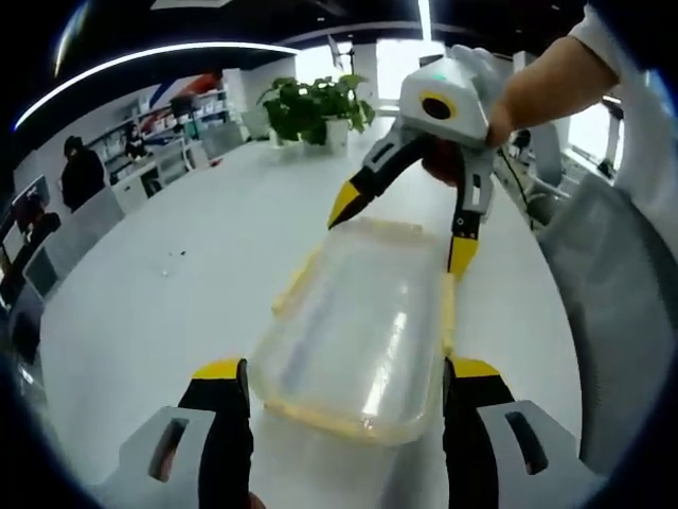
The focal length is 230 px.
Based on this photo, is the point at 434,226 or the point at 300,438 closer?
the point at 300,438

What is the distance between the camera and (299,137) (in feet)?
2.189

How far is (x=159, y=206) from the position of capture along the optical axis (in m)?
0.524

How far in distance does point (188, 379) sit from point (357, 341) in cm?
17.4

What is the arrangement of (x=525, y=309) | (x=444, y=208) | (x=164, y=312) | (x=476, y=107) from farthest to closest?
(x=444, y=208), (x=164, y=312), (x=525, y=309), (x=476, y=107)

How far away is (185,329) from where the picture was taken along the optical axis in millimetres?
202

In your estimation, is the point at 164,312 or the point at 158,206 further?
the point at 158,206

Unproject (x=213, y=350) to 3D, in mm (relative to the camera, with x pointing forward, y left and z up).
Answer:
(185, 133, -96)

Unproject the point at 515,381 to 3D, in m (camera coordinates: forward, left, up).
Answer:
(0.139, -0.159, -0.117)

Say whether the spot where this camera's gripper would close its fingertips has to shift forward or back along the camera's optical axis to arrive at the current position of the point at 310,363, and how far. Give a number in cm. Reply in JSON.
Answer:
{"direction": "forward", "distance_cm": 3.8}

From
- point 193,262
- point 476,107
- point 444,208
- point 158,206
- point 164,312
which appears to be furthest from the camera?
point 158,206

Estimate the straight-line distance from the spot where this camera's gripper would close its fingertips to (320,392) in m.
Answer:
0.055

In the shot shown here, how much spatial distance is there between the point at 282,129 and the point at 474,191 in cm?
69.5

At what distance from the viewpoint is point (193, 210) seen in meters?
0.445

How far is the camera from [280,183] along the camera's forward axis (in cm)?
50.1

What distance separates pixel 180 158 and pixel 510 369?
310.5 centimetres

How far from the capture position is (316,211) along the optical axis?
1.251 feet

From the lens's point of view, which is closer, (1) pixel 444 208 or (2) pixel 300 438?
(2) pixel 300 438

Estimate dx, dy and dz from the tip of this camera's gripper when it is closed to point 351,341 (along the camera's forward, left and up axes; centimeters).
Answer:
(5.3, -0.8, -2.1)

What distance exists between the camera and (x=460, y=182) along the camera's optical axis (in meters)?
0.165

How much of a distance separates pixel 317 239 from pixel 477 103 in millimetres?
260

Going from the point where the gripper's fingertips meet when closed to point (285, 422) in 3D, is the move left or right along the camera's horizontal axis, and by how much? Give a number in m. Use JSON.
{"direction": "left", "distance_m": 0.044}

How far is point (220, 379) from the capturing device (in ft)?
0.254

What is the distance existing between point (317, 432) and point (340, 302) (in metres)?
0.120

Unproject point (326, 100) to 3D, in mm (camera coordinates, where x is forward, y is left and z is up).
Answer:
(553, 53, 461)

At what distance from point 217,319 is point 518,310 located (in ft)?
1.128

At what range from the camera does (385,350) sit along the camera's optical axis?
171mm
